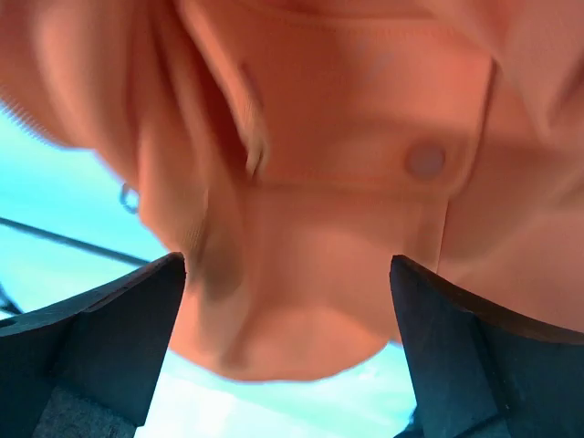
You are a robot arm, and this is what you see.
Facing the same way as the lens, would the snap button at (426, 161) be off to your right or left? Right.
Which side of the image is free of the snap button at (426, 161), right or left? Left.
